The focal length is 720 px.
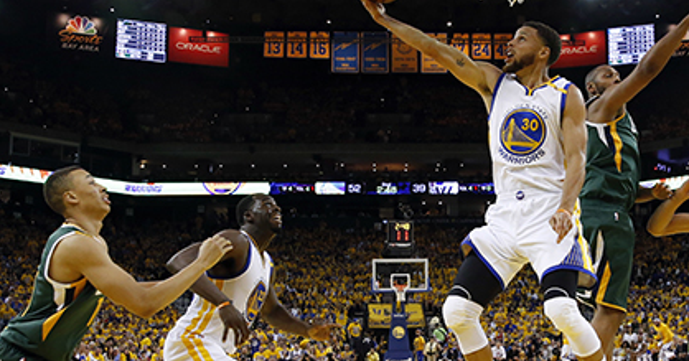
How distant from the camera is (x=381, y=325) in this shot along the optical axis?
2427 centimetres

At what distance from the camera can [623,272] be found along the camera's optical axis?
4393 mm

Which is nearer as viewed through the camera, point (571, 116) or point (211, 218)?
point (571, 116)

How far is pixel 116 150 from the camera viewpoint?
35284mm

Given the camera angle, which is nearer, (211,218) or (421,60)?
(421,60)

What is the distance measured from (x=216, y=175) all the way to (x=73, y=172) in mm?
31615

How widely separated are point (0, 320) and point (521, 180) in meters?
22.7

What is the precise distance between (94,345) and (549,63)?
1737 cm

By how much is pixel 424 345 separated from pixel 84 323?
19954mm

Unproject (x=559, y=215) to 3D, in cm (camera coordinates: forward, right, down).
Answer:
(365, 112, 18)

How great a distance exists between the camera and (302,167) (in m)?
37.8

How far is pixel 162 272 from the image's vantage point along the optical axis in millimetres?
31724

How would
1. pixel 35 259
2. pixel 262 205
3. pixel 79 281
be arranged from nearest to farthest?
pixel 79 281 < pixel 262 205 < pixel 35 259

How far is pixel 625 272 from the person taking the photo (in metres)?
4.40

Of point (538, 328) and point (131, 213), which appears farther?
point (131, 213)

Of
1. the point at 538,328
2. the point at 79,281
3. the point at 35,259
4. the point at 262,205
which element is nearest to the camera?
the point at 79,281

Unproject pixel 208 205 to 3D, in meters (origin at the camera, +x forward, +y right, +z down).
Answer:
(37.18, -6.87, 1.28)

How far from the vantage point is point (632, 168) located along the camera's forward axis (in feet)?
14.9

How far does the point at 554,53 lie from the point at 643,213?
34.9 meters

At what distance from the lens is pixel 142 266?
32.5 m

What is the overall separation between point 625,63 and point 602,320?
2845 cm

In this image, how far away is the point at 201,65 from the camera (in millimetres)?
34122

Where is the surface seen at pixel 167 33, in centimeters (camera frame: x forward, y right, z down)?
(3261, -775, -645)
